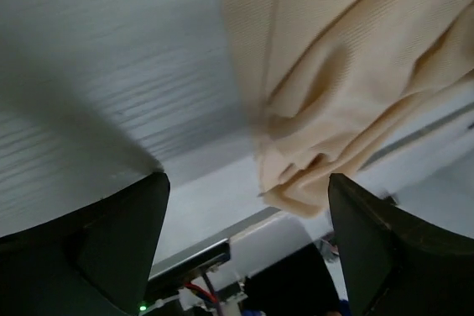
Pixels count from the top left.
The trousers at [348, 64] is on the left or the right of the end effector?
Right
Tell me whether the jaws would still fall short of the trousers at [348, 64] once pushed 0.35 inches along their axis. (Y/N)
Y
